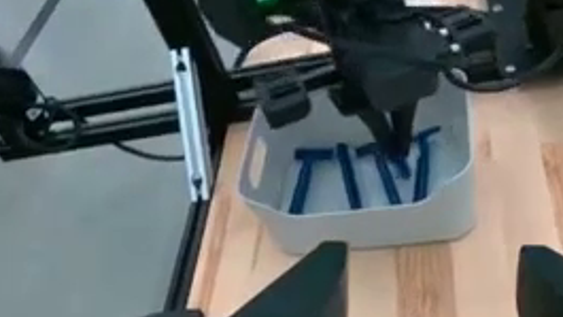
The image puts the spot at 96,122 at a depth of 853 millimetres.
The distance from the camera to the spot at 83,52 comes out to 2772 millimetres.
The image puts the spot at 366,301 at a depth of 556 millimetres.
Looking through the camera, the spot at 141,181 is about 2078 millimetres away.
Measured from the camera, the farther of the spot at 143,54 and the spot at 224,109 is the spot at 143,54.
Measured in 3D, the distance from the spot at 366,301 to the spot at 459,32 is 226 millimetres.
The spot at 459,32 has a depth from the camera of 493 millimetres.
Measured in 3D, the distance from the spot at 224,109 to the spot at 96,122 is 184 millimetres.
